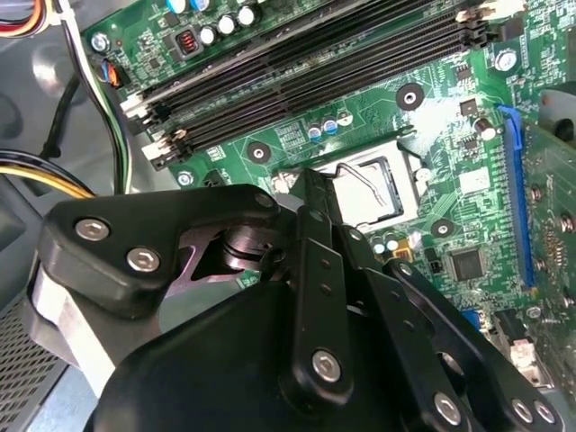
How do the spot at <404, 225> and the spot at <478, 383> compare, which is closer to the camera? In the depth comparison of the spot at <404, 225> and the spot at <478, 383>, the closer one is the spot at <478, 383>.
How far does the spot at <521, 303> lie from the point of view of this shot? The depth at the spot at <521, 303> is 0.215 metres.
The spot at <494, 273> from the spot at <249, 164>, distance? The spot at <494, 273> and the spot at <249, 164> sit about 0.153 metres from each other.
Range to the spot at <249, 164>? Measured from the camera, the spot at <249, 164> is 0.184 metres away.
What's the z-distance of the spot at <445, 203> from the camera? From where the picture was taken, the spot at <445, 203> is about 0.184 metres away.
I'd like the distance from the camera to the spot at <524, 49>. The depth of the spot at <524, 49> is 0.142 metres.
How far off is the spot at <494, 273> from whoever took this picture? Measured from the camera, the spot at <494, 273> is 0.205 metres away.
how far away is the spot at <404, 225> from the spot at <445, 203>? distance from the spot at <445, 203> to the spot at <404, 225> is roughly 0.024 metres
